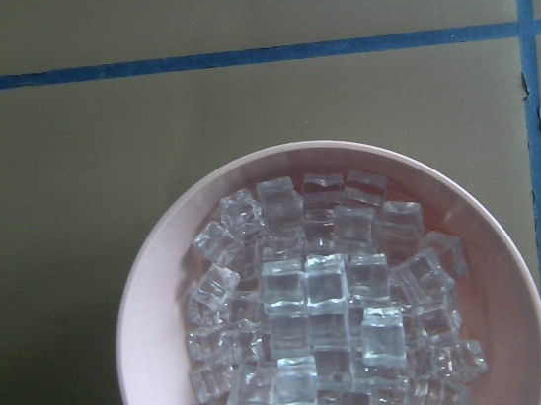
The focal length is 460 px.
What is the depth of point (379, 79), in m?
0.309
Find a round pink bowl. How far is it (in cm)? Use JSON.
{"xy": [500, 306], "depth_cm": 23.8}
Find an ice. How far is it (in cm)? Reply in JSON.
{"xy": [381, 328], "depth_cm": 23.9}
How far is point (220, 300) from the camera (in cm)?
26.6
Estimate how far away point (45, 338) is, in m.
0.329
